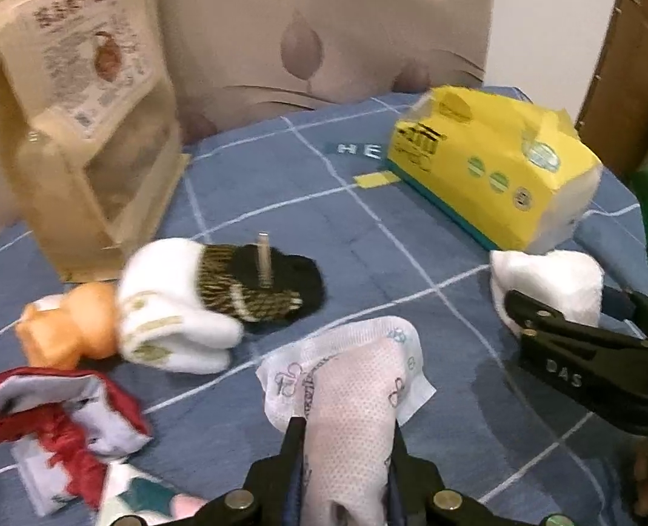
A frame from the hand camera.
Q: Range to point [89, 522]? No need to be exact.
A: 13 cm
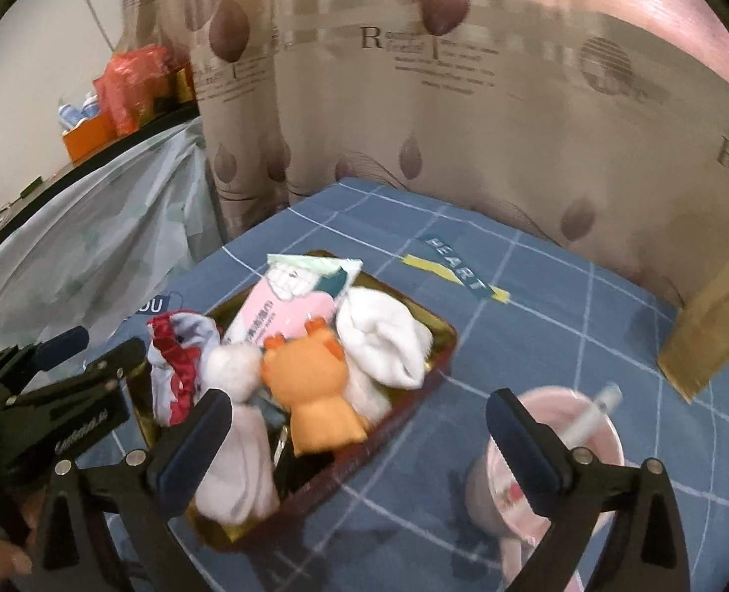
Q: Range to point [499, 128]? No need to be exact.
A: 34 cm
